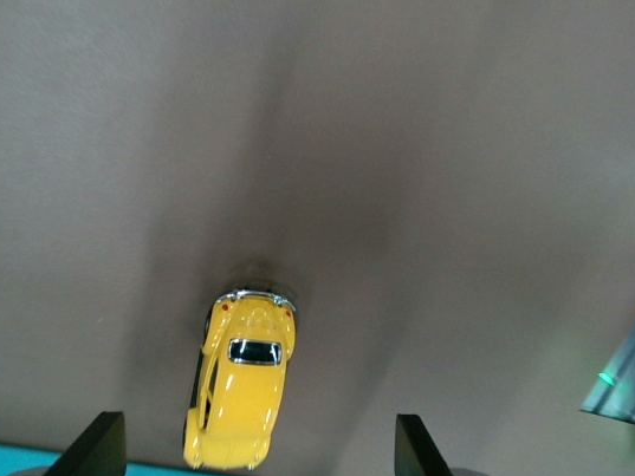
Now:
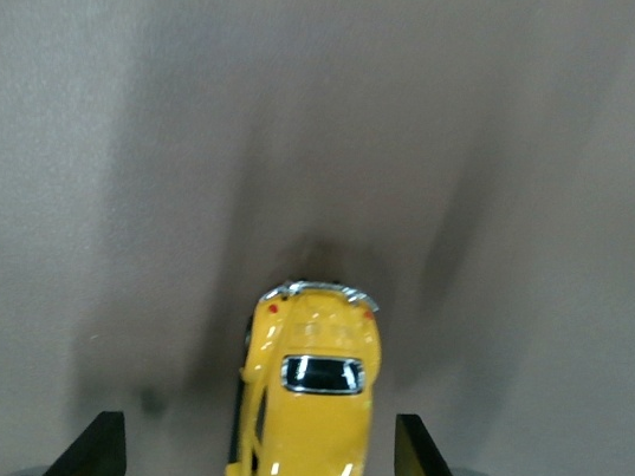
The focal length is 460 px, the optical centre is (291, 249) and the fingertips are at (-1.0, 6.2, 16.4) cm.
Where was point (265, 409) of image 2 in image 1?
[216, 373]
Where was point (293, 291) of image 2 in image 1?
[239, 296]
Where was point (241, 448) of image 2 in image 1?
[199, 397]
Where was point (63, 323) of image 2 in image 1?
[79, 310]
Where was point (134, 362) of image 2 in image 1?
[128, 336]
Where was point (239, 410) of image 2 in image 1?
[199, 372]
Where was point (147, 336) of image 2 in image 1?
[138, 320]
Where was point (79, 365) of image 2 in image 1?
[89, 338]
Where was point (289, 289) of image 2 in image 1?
[236, 295]
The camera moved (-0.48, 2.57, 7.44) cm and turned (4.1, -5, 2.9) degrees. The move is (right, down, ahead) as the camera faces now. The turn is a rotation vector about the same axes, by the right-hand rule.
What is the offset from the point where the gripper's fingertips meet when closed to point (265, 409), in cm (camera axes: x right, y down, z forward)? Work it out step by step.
In image 1: (216, 373)
Lens distortion: small
With the camera's turn undone = (216, 373) rotated by (-4.1, 5, -2.9) degrees = (263, 410)
Shift in x = 263 − 265 = -2 px, too small to triangulate
Depth by eye ≈ 13.9 cm
Right of the camera = (x − centre x) × depth / focal length = (265 − 291) × 13.9 / 460 = -0.8 cm
Down from the camera = (y − centre y) × depth / focal length = (409 − 249) × 13.9 / 460 = 4.8 cm
Offset = (right, down, depth) − fingertips = (-0.8, 4.8, 13.9) − (-1.0, 6.2, 16.4) = (0.2, -1.4, -2.5) cm
Would closing now pinch that exact spot? maybe
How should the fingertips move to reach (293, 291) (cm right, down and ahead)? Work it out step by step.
In image 1: (239, 296)
Lens distortion: small
With the camera's turn undone = (239, 296) rotated by (-4.1, 5, -2.9) degrees = (282, 331)
Shift in y = 331 − 291 = 40 px
Pixels from centre = 331 − 249 = 82 px
Depth = (focal length × move down − pixels from centre × move ahead) / shift = (460 × 2.57 − 82 × 7.44) / 40 = (1182.2 − 610.08) / 40 = 572.12 / 40 = 14.3 cm
Right of the camera = (x − centre x) × depth / focal length = (293 − 291) × 14.3 / 460 = 0.1 cm
Down from the camera = (y − centre y) × depth / focal length = (291 − 249) × 14.3 / 460 = 1.3 cm
Offset = (right, down, depth) − fingertips = (0.1, 1.3, 14.3) − (-1.0, 6.2, 16.4) = (1.1, -4.9, -2.1) cm
Would closing now pinch that exact spot? no
